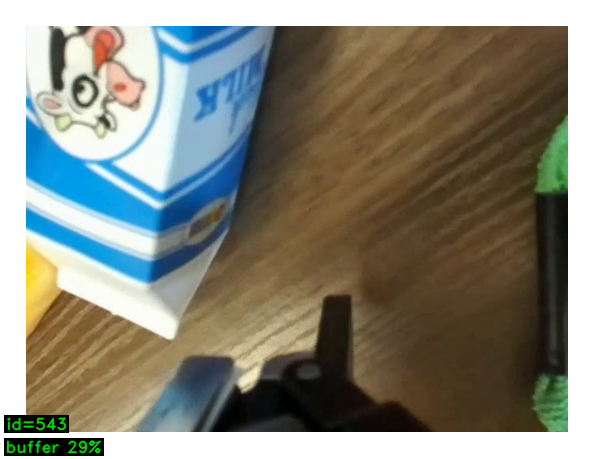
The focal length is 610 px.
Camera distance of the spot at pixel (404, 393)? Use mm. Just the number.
184
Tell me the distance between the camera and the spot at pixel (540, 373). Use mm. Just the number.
164
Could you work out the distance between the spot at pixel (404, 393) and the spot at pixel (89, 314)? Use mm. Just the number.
111
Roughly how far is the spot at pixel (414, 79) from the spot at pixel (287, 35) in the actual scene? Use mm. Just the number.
34
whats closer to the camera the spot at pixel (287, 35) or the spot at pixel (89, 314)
spot at pixel (287, 35)
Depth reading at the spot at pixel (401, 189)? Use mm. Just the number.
161
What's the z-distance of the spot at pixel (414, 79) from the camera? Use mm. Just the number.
150
